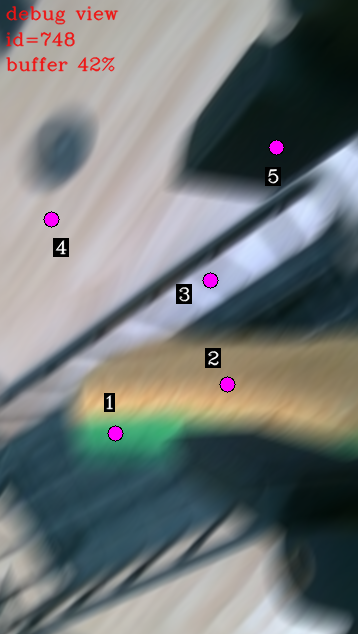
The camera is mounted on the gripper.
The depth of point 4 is 309 mm.
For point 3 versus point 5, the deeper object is point 3.
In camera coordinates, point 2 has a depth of 134 mm.
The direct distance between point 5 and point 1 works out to 96 mm.
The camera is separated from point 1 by 143 mm.
